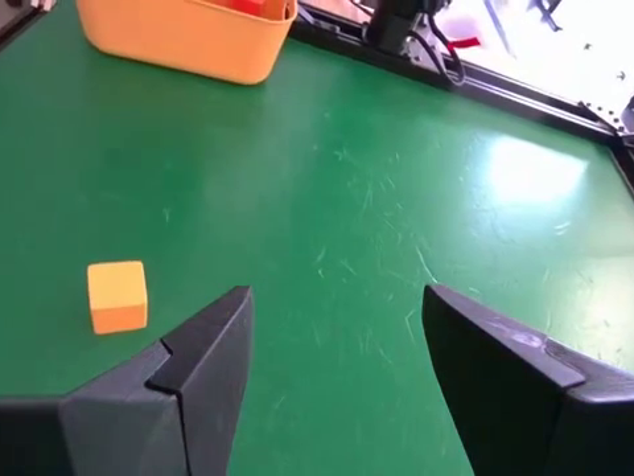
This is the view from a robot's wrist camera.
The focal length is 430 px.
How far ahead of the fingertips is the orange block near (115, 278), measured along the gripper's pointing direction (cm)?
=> 11.9 cm in the pointing direction.
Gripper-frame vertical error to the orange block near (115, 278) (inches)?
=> Move 2.0 in down.
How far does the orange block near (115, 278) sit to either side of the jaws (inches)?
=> Roughly 4.7 in left.
